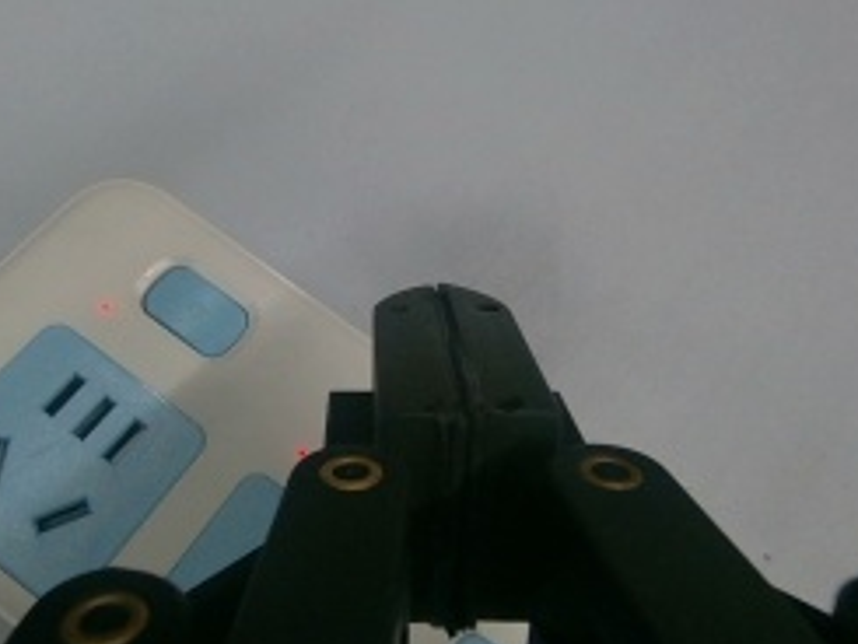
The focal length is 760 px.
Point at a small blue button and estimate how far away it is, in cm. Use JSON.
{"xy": [187, 302], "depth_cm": 13.6}
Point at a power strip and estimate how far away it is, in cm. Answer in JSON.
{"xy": [78, 432], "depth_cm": 12.2}
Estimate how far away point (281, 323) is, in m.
0.14
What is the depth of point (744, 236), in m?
0.20
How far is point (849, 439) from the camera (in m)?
0.18
